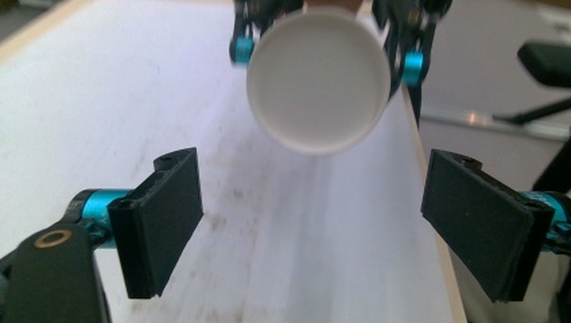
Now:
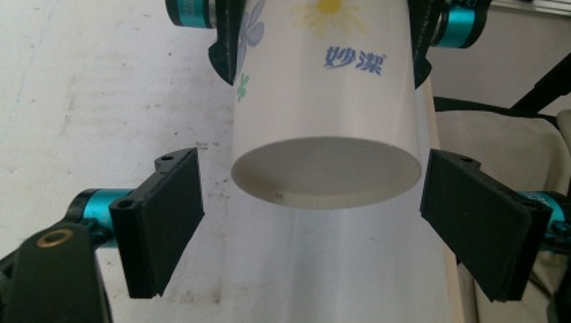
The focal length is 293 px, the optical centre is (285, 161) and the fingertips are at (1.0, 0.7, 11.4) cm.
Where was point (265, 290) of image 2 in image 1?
[284, 315]
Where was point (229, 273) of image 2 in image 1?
[252, 297]
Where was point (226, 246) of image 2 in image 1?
[251, 273]
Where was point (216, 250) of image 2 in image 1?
[242, 277]
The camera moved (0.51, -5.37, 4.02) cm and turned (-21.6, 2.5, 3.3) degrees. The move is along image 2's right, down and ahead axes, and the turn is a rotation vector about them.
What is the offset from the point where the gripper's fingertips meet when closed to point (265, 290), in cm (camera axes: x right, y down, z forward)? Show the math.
Match in image 1: (284, 315)
Lens distortion: small
Without the rotation = (284, 315) rotated by (21.6, -2.5, -3.3) degrees = (277, 193)
Parallax in y = 193 - 290 = -97 px
Pixels from centre = 193 - 161 = 32 px
Depth = (focal length * move down - pixels from centre * move ahead) / parallax = (293 * (-5.37) - 32 * 4.02) / (-97) = (-1573.41 - 128.64) / (-97) = -1702.05 / (-97) = 17.5 cm
Right of the camera = (x - centre x) * depth / focal length = (265 - 285) * 17.5 / 293 = -1.2 cm
Down from the camera = (y - centre y) * depth / focal length = (290 - 161) * 17.5 / 293 = 7.7 cm
Offset = (right, down, depth) - fingertips = (-1.2, 7.7, 17.5) - (1.0, 0.7, 11.4) = (-2.2, 7.0, 6.1) cm
Would closing now pinch that exact spot? no
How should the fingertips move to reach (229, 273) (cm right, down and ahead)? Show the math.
Match in image 1: (252, 297)
Lens distortion: small
Without the rotation = (252, 297) rotated by (21.6, -2.5, -3.3) degrees = (247, 180)
Parallax in y = 180 - 273 = -93 px
Pixels from centre = 180 - 161 = 19 px
Depth = (focal length * move down - pixels from centre * move ahead) / parallax = (293 * (-5.37) - 19 * 4.02) / (-93) = (-1573.41 - 76.38) / (-93) = -1649.79 / (-93) = 17.7 cm
Right of the camera = (x - centre x) * depth / focal length = (229 - 285) * 17.7 / 293 = -3.4 cm
Down from the camera = (y - centre y) * depth / focal length = (273 - 161) * 17.7 / 293 = 6.8 cm
Offset = (right, down, depth) - fingertips = (-3.4, 6.8, 17.7) - (1.0, 0.7, 11.4) = (-4.4, 6.1, 6.3) cm
Would closing now pinch that exact spot? no
